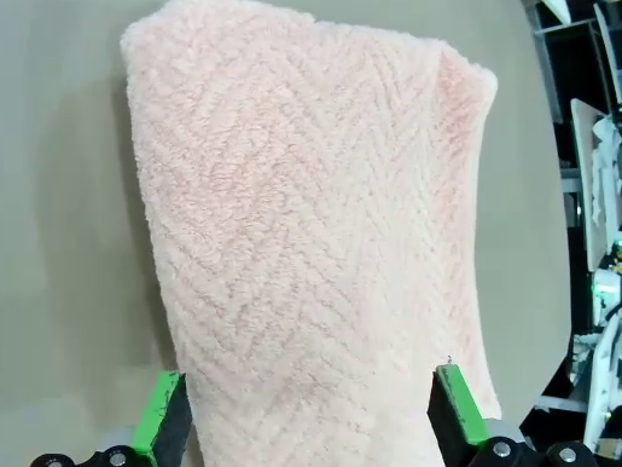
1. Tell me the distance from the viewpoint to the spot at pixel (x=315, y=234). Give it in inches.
6.5 in
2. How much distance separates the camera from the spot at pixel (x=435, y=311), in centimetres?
22.9 cm
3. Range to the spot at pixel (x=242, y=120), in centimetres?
14.8 cm
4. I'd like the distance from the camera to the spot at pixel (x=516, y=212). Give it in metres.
0.468 m
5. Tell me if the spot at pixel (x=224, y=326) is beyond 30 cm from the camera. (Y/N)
N
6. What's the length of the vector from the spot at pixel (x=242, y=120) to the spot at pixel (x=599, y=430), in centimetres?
204.2 cm
